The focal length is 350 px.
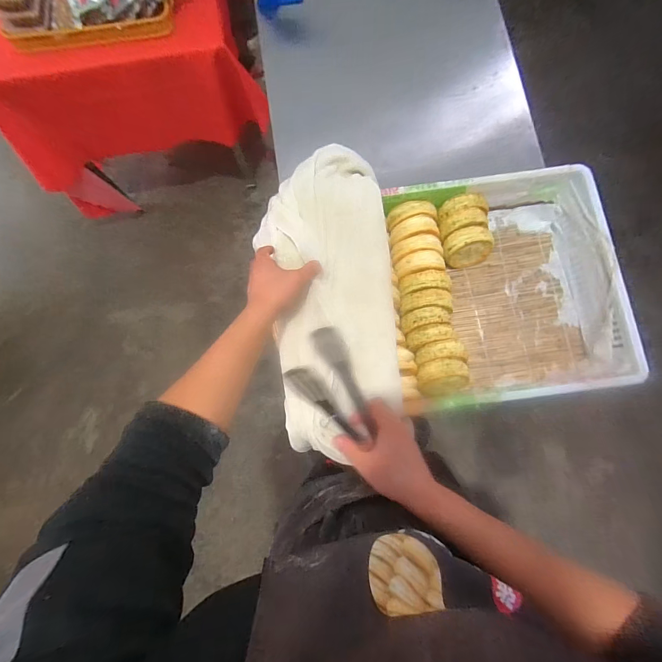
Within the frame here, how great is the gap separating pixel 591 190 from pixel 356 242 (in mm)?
457

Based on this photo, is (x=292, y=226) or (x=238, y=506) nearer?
(x=292, y=226)

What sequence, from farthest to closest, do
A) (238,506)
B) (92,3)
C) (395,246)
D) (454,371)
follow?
(238,506) → (92,3) → (395,246) → (454,371)

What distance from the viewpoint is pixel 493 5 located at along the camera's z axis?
842 millimetres

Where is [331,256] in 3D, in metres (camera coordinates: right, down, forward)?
(0.001, -0.130, 0.613)

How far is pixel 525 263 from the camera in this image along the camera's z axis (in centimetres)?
75.5

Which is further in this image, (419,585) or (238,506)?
(238,506)

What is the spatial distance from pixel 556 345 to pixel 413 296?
33.2 centimetres

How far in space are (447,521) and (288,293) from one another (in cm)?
36.6

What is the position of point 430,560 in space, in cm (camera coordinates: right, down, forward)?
(9.4, 21.7, 33.2)

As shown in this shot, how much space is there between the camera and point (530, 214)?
75.8 cm

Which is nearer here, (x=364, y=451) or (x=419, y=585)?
(x=419, y=585)

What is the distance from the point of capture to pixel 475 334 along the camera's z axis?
72.7 cm

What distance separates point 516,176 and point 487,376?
39.2 centimetres

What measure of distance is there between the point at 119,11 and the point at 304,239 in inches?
35.96

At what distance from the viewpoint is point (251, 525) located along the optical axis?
4.579 ft

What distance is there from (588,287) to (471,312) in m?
0.217

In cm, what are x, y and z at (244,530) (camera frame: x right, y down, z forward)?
(-33.8, 78.4, 138.4)

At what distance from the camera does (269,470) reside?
4.820 ft

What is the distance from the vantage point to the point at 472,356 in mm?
726

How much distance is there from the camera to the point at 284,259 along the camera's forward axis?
633 millimetres

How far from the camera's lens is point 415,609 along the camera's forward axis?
11.89 inches

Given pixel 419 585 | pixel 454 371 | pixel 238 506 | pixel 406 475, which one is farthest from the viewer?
pixel 238 506
